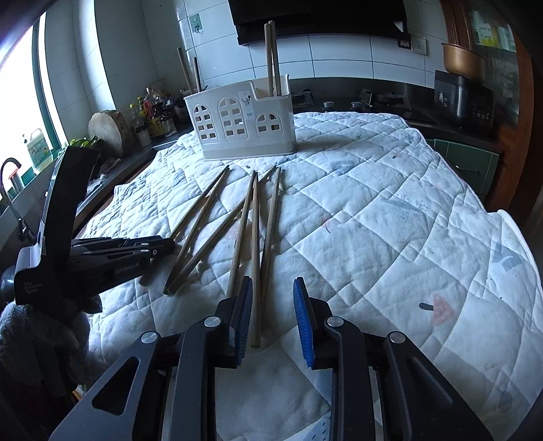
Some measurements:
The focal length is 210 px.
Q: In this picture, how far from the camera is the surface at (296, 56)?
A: 80.6 centimetres
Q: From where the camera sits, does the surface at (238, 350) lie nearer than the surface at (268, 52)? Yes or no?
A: Yes
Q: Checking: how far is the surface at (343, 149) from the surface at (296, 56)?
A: 90.3 centimetres
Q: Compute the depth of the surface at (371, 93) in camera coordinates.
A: 63.8 centimetres
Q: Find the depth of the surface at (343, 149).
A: 33.7 centimetres
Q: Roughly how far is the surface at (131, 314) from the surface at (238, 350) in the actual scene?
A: 15.8 centimetres
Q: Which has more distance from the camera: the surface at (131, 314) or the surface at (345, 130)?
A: The surface at (345, 130)
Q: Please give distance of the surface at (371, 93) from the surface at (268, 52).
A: 67.8 centimetres
